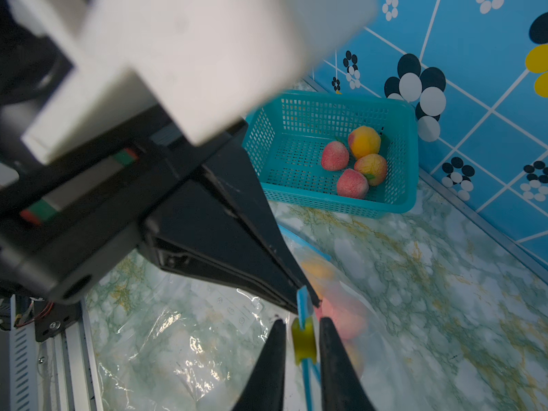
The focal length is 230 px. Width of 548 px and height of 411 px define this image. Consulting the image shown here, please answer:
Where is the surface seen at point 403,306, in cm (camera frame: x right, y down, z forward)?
(23.0, 16.4, 38.6)

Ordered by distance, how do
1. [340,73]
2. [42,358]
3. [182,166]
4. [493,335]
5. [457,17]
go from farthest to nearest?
1. [340,73]
2. [42,358]
3. [493,335]
4. [457,17]
5. [182,166]

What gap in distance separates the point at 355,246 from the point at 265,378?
16.47 inches

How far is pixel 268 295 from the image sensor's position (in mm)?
115

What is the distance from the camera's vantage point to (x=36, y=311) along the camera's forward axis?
46.9 cm

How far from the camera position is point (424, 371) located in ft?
1.114

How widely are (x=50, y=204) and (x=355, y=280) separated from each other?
43.0 cm

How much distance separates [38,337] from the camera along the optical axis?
1.471 feet

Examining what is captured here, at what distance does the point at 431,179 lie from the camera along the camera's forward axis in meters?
0.494

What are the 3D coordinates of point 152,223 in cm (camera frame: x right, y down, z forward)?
(-3.9, 0.5, 7.9)

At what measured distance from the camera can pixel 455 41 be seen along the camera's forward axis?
33.0 centimetres

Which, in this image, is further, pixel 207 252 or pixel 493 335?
pixel 493 335

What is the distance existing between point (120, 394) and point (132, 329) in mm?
84

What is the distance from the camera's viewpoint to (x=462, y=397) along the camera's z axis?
318mm

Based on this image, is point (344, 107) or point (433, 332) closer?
point (433, 332)

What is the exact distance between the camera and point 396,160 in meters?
0.458

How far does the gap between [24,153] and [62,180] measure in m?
0.010
